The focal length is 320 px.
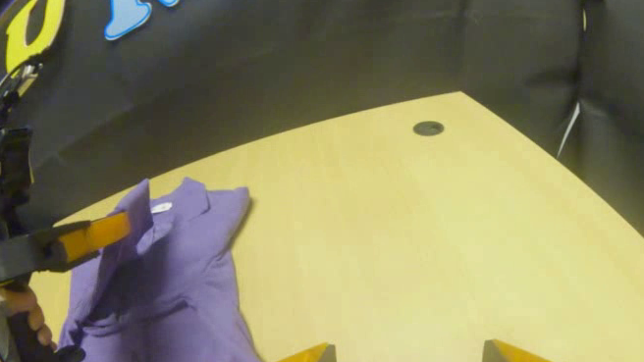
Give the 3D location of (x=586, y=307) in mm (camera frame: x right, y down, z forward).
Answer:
(247, 136, 198)

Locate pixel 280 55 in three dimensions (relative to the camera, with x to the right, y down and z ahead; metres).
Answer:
(-0.095, -0.279, 0.578)

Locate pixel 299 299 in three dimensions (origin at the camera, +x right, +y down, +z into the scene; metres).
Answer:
(-0.029, 0.143, 0.320)

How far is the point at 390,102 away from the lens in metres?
0.677

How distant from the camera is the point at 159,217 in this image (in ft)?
1.753

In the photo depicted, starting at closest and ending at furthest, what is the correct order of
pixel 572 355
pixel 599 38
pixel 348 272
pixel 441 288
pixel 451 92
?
pixel 572 355
pixel 441 288
pixel 348 272
pixel 599 38
pixel 451 92

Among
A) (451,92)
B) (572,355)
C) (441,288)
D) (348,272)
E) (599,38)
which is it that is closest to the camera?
(572,355)

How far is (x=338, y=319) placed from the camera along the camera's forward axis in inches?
11.28

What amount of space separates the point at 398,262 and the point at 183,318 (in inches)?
10.64

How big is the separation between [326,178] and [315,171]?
3.3cm

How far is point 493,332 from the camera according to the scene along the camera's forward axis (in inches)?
8.71

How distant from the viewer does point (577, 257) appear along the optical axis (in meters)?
0.247

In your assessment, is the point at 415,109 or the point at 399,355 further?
the point at 415,109

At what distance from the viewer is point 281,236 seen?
0.415 metres

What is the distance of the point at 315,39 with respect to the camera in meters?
0.565

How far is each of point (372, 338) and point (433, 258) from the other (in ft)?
0.397

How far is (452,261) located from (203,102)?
0.577 m

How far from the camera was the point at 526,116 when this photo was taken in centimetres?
60.7

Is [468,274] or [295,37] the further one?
[295,37]

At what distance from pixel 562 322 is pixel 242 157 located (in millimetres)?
621

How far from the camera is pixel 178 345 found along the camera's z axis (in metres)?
0.289

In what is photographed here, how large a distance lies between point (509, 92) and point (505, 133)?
0.645 ft

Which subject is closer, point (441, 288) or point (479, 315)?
point (479, 315)
